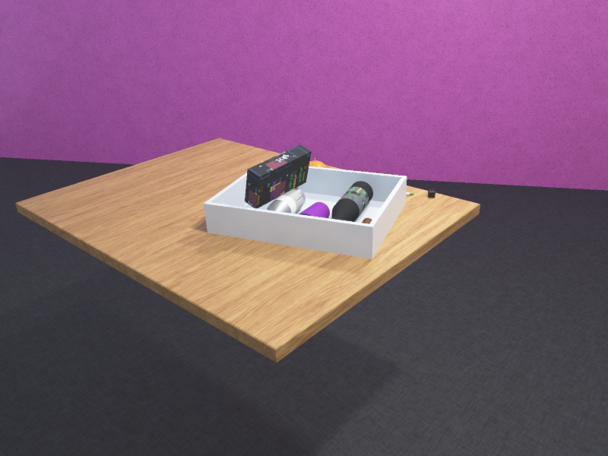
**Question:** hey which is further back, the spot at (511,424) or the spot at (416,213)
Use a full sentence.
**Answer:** Of the spot at (511,424) and the spot at (416,213), the more remote from the camera is the spot at (511,424).

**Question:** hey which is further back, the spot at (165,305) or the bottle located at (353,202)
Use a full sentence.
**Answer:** Of the spot at (165,305) and the bottle located at (353,202), the more remote from the camera is the spot at (165,305).

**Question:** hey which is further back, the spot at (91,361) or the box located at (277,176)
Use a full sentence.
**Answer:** Of the spot at (91,361) and the box located at (277,176), the more remote from the camera is the spot at (91,361).

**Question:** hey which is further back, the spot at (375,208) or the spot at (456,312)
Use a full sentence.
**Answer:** Of the spot at (375,208) and the spot at (456,312), the more remote from the camera is the spot at (456,312).

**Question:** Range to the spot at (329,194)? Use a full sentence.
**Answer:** The distance from the camera to the spot at (329,194) is 1.45m.

